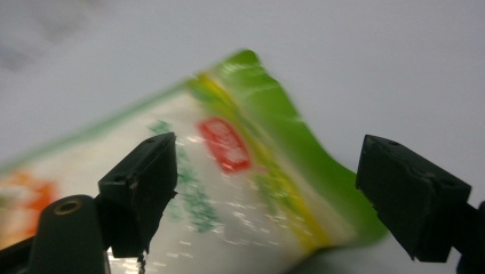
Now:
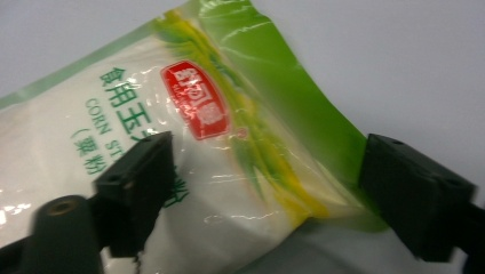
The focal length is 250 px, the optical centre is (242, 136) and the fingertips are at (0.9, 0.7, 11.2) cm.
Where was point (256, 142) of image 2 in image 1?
[272, 178]
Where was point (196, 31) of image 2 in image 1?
[221, 90]
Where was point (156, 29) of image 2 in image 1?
[189, 87]
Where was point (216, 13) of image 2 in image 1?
[237, 75]
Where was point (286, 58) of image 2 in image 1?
[290, 113]
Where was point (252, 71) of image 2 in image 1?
[265, 122]
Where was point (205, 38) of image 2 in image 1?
[229, 96]
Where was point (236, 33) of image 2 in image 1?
[253, 92]
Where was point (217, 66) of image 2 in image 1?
[240, 120]
